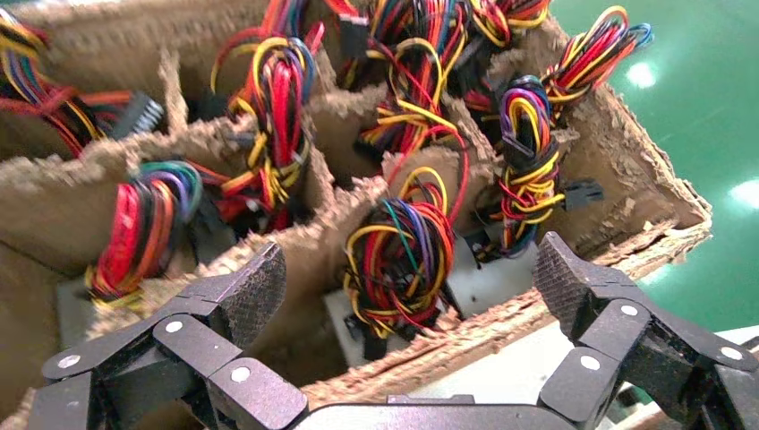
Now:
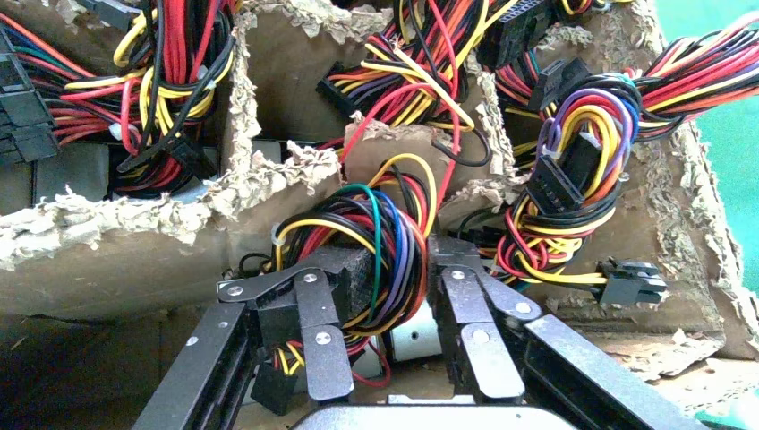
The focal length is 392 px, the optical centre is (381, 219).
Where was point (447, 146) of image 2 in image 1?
[451, 154]
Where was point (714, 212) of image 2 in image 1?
[640, 136]
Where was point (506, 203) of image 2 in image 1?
[496, 175]
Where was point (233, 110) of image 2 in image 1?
[315, 170]
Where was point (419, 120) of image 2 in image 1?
[424, 143]
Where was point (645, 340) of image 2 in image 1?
[631, 238]
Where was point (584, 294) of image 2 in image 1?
[586, 226]
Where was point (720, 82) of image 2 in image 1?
[598, 58]
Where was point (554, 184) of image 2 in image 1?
[516, 151]
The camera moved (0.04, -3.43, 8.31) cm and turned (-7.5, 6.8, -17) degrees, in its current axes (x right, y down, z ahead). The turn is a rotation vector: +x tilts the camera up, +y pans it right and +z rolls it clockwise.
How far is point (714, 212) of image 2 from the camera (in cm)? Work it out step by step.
In image 1: (640, 136)
Lens distortion: small
Without the rotation = (640, 136) rotated by (7.5, -6.8, 17) degrees = (602, 160)
Shift in x = 602 - 714 = -112 px
Pixels from centre = 602 - 381 = 221 px
Depth = (focal length * move right - pixels from centre * move ahead) / shift = (392 * 0.04 - 221 * 8.31) / (-112) = (15.68 - 1836.51) / (-112) = -1820.83 / (-112) = 16.3 cm
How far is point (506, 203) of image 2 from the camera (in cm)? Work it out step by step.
In image 1: (496, 175)
Lens distortion: small
Without the rotation = (496, 175) rotated by (7.5, -6.8, 17) degrees = (464, 153)
Shift in y = 153 - 203 = -50 px
Pixels from centre = 153 - 219 = -66 px
Depth = (focal length * move down - pixels from centre * move ahead) / shift = (392 * (-3.43) - (-66) * 8.31) / (-50) = (-1344.56 - (-548.46)) / (-50) = -796.1 / (-50) = 15.9 cm
